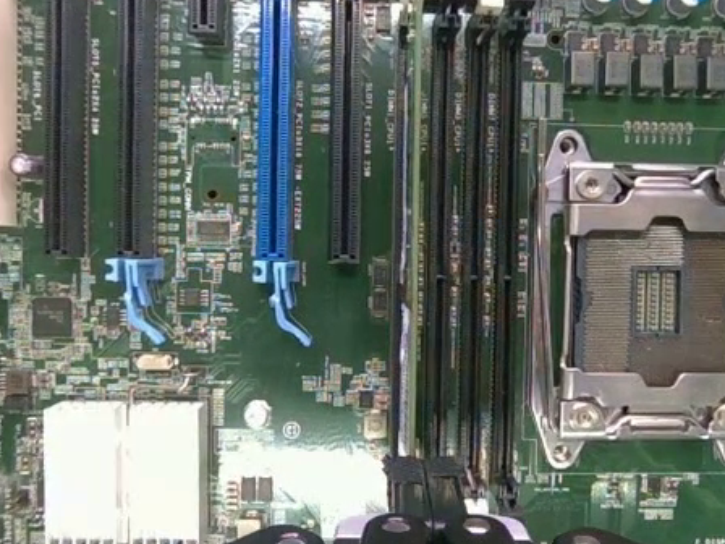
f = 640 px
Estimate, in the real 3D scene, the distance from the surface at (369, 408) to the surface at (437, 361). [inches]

1 in

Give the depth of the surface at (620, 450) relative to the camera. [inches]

8 in

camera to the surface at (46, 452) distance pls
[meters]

0.18 m

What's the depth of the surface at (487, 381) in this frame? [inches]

8 in

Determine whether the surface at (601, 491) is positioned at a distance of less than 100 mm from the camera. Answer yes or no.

No

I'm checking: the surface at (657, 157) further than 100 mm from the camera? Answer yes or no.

Yes

